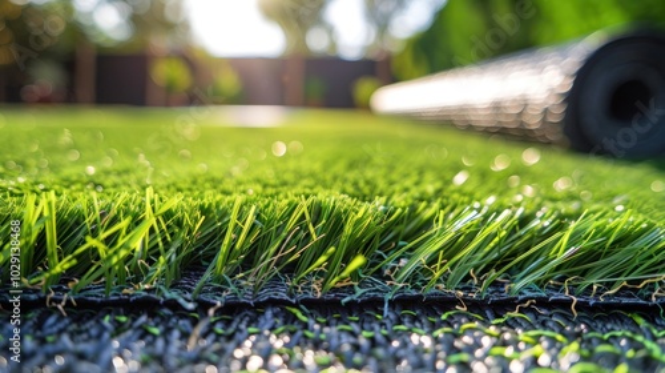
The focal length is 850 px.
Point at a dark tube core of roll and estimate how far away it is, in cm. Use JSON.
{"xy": [629, 100], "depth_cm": 144.2}
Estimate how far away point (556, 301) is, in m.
1.055
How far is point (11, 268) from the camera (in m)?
1.052
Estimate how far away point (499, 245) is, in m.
1.075
